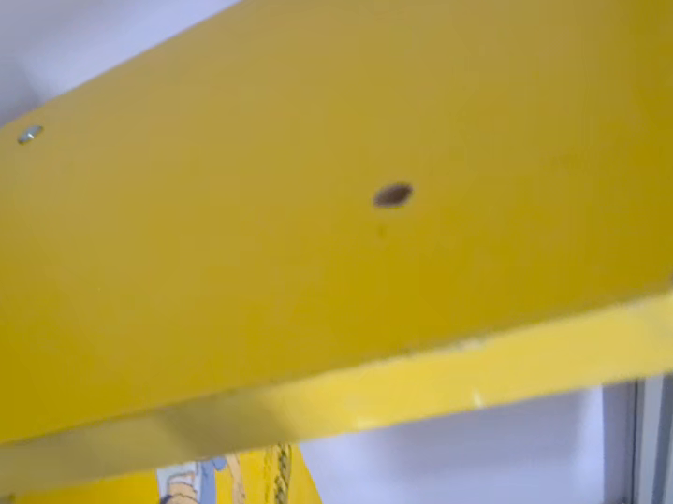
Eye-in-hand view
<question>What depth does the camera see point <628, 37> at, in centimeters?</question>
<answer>12.9 cm.</answer>
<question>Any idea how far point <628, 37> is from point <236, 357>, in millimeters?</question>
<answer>85 mm.</answer>
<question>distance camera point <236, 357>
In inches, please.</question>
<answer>3.8 in.</answer>
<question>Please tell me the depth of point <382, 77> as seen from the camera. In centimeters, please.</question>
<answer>15.4 cm.</answer>
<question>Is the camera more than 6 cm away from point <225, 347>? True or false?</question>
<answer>True.</answer>
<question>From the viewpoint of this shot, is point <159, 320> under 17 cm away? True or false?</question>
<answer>True.</answer>
